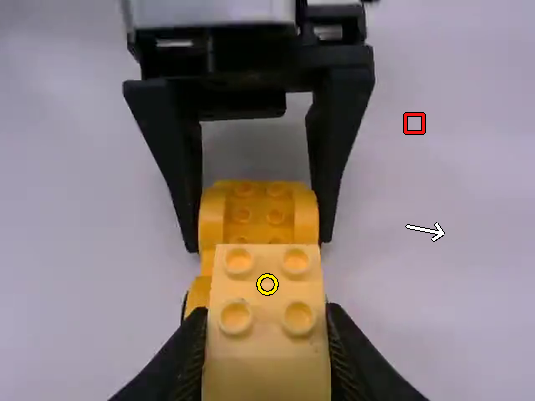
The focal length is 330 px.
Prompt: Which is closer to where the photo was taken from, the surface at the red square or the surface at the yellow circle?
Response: The surface at the yellow circle

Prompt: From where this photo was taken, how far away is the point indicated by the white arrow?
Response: 18.3 cm

